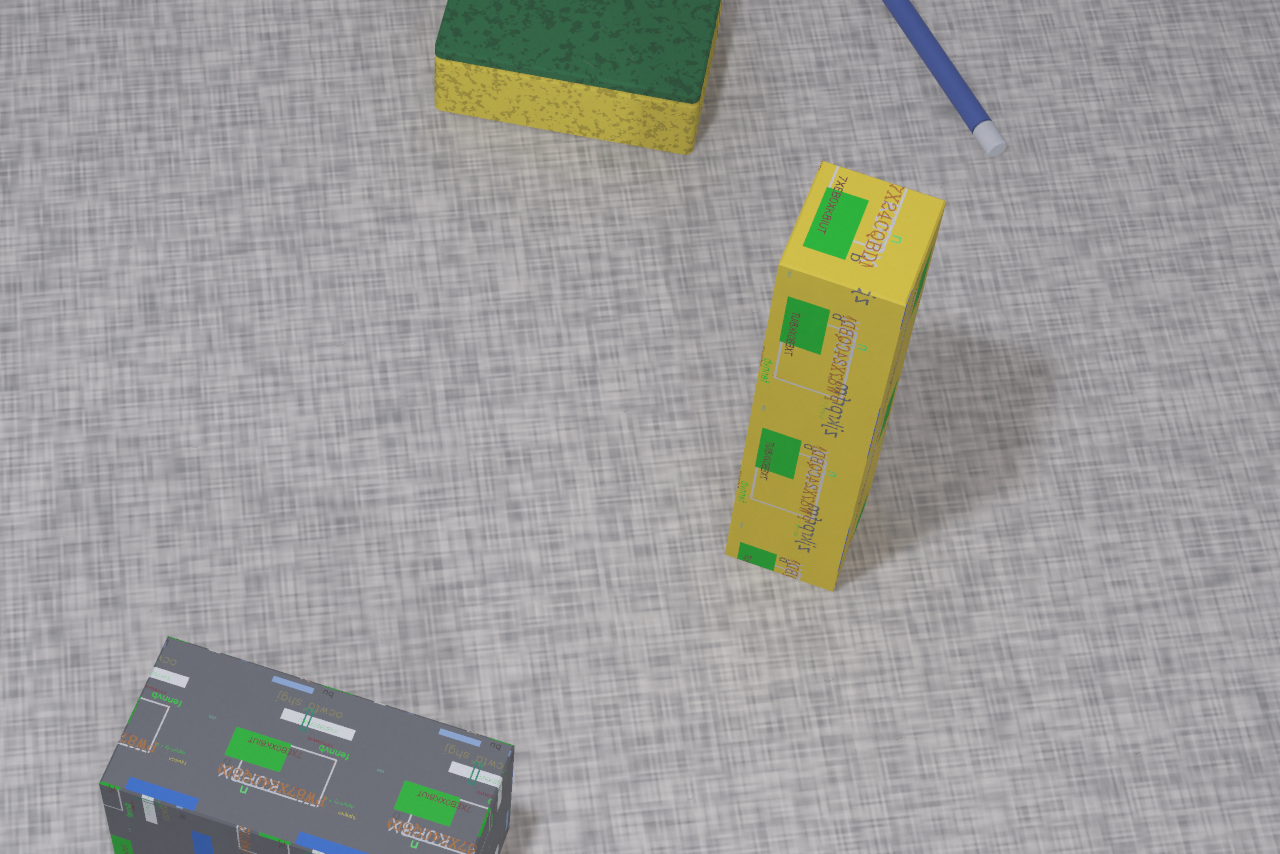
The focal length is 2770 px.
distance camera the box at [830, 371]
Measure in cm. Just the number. 94.6
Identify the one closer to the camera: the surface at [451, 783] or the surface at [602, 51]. surface at [451, 783]
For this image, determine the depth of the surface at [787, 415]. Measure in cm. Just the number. 97.7
